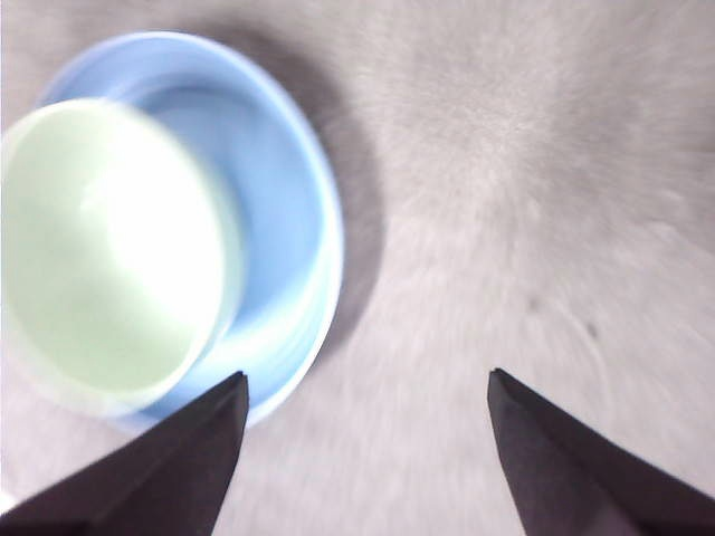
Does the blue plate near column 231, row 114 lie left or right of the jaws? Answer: Left.
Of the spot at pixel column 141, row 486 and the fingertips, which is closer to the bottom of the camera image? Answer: The spot at pixel column 141, row 486.
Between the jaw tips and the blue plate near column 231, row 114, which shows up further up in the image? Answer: The blue plate near column 231, row 114.
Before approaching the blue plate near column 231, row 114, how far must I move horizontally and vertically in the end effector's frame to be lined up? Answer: Left: 6.7 cm; up: 5.2 cm.
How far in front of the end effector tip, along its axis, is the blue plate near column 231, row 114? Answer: Approximately 15.6 cm.
